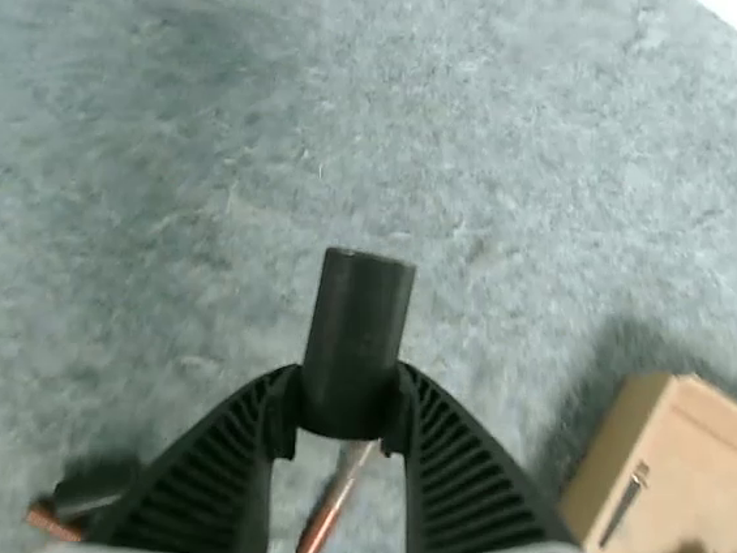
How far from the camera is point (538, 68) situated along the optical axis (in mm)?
311

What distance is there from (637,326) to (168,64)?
0.883ft

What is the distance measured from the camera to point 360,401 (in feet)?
0.39

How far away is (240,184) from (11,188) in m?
0.11

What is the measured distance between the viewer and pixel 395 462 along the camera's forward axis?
277 millimetres

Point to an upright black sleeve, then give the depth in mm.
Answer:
(360, 316), 114 mm

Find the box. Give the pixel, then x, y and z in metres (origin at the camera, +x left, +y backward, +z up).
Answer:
[671, 464], at (-0.148, -0.288, -0.092)

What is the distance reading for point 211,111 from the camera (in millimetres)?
293

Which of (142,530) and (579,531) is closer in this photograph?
(142,530)

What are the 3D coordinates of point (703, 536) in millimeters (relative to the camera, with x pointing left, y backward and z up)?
(-162, -285, -126)

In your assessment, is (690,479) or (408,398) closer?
(408,398)

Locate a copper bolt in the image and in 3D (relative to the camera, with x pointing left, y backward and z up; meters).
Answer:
(338, 506), at (0.014, -0.269, -0.105)

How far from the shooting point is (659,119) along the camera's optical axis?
31.3 cm

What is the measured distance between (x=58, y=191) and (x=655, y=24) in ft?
1.05

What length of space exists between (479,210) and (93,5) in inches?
8.63

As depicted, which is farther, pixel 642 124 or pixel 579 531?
pixel 642 124

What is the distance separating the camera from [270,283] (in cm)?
28.4

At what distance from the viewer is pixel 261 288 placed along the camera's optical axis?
283 millimetres

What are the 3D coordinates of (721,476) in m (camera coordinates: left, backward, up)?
(-0.174, -0.289, -0.099)

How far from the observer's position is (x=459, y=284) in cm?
29.2
